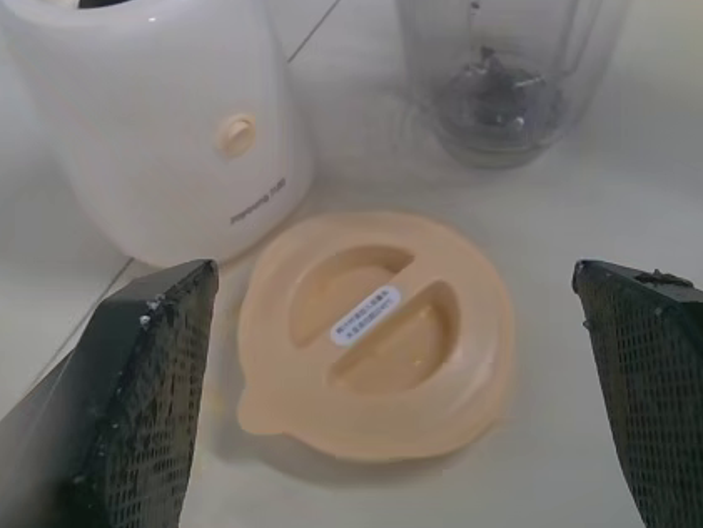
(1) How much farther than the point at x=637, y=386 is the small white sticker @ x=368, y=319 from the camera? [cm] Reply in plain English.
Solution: Approximately 19.0 cm.
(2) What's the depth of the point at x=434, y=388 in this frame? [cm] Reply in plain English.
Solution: About 26.2 cm.
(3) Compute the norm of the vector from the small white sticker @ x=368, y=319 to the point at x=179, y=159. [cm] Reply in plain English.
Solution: Around 11.1 cm, point to point.
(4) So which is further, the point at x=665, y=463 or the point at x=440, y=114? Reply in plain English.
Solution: The point at x=440, y=114 is deeper.
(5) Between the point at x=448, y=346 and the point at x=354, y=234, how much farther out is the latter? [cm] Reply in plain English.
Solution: Around 4.4 cm, I think.
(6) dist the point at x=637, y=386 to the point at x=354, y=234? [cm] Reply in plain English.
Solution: Estimated: 24.1 cm.
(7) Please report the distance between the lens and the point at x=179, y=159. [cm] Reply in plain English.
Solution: Approximately 29.4 cm.
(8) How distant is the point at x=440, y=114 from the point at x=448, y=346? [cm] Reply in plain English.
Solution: Looks like 14.3 cm.
